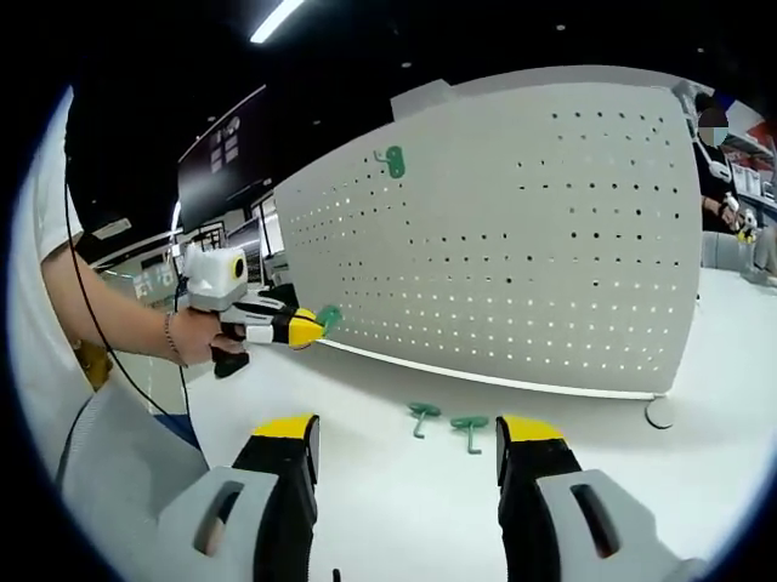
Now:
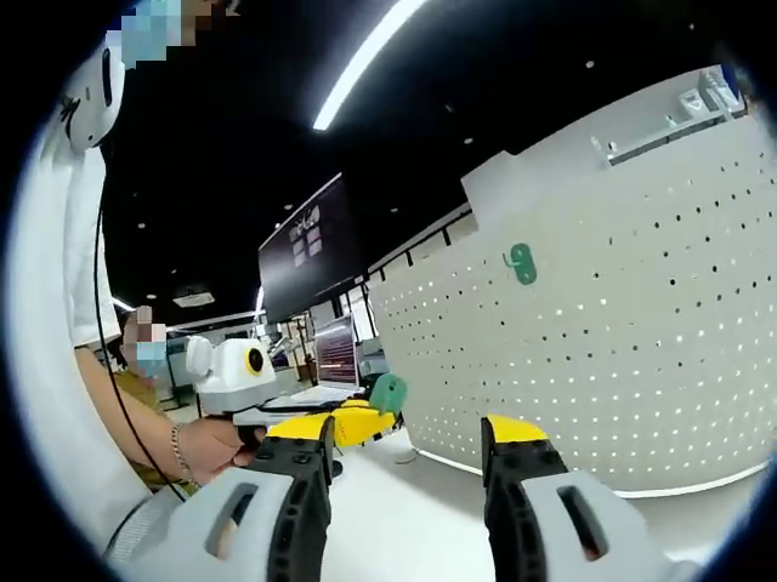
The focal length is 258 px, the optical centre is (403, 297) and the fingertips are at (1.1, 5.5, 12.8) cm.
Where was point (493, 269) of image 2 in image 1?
[372, 166]
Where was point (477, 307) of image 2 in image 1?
[358, 198]
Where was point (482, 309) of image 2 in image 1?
[361, 200]
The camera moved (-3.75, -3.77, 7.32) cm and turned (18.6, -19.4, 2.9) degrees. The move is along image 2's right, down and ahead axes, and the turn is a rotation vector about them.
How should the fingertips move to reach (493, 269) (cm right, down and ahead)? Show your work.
Match in image 1: (372, 166)
Lens distortion: too large to triangulate
Estimated depth ≈ 29.3 cm
Right of the camera ≈ 10.8 cm
Down from the camera ≈ -3.4 cm
Offset = (right, down, depth) - fingertips = (10.8, -3.4, 29.3) - (1.1, 5.5, 12.8) = (9.7, -8.9, 16.5) cm
Would the fingertips close on that exact spot? no
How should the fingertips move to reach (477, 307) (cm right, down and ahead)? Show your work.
Match in image 1: (358, 198)
Lens distortion: too large to triangulate
Estimated depth ≈ 32.1 cm
Right of the camera ≈ 9.6 cm
Down from the camera ≈ 1.2 cm
Offset = (right, down, depth) - fingertips = (9.6, 1.2, 32.1) - (1.1, 5.5, 12.8) = (8.5, -4.3, 19.3) cm
Would the fingertips close on that exact spot? no
